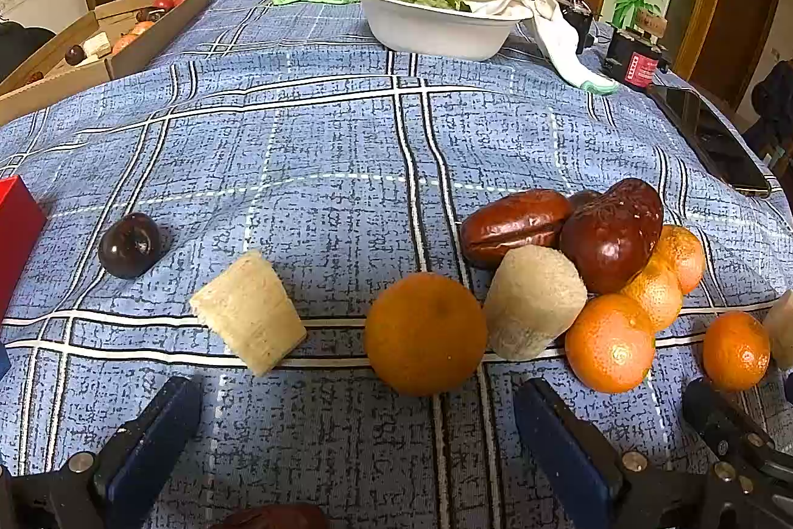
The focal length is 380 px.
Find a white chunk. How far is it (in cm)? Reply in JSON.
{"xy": [245, 304], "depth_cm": 9.8}
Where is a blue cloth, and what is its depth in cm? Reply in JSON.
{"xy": [276, 131], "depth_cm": 19.2}
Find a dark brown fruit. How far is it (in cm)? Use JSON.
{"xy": [131, 244], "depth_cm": 12.6}
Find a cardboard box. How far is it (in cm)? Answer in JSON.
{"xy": [120, 13], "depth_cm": 38.6}
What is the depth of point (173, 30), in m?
0.307
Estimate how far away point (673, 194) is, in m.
0.163
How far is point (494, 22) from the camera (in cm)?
20.6
